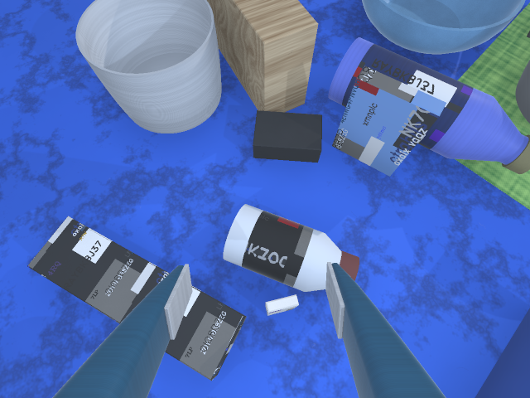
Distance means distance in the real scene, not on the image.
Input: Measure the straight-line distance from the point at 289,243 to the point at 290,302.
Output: 1.5 in
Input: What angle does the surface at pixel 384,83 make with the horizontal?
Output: 1°
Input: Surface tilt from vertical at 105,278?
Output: 90°
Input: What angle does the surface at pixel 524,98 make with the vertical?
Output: 18°
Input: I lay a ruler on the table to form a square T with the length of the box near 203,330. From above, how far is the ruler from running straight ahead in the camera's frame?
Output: 27°
